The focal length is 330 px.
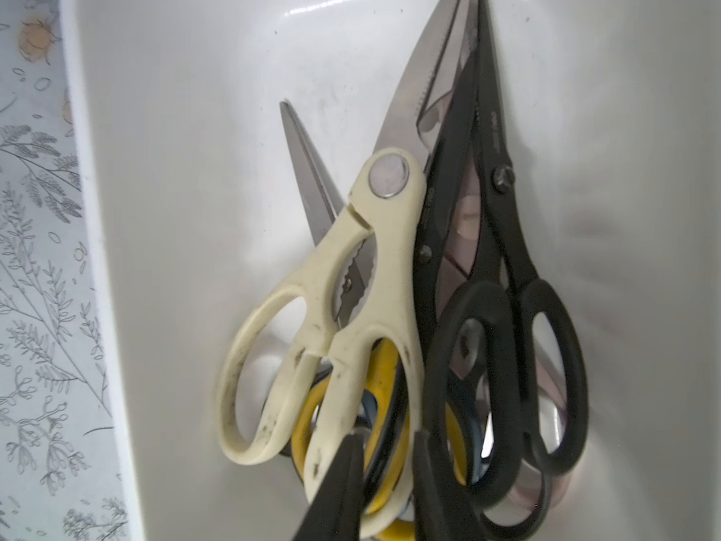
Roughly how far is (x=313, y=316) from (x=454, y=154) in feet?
0.239

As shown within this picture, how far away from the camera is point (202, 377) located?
12.6cm

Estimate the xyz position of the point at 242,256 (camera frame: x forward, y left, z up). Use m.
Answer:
(0.148, 0.051, 0.006)

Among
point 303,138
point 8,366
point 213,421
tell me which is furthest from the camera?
point 8,366

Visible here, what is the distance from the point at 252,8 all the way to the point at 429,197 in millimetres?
117

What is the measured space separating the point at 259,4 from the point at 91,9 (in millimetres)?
72

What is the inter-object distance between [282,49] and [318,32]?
1.8 centimetres

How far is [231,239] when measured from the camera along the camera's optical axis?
0.471ft

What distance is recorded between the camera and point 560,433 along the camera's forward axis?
13.3 centimetres

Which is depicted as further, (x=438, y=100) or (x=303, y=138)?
(x=303, y=138)

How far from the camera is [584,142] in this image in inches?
4.85

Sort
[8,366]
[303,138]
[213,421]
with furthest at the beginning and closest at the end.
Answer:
[8,366], [303,138], [213,421]

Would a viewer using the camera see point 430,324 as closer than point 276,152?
Yes

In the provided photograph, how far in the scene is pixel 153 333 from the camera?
0.112 metres

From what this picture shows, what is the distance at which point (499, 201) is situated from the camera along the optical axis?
0.113 m

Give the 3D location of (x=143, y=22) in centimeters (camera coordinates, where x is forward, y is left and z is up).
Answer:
(11.1, 7.0, 7.5)

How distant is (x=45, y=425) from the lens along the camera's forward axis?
20.4 cm

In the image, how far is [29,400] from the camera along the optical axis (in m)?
0.204

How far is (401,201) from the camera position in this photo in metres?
0.108

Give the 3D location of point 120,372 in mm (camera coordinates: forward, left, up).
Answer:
(102, 70, -28)

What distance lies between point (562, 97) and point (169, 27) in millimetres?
149

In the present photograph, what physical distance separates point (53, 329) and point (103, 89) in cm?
15.5

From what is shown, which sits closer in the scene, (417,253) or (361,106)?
(417,253)
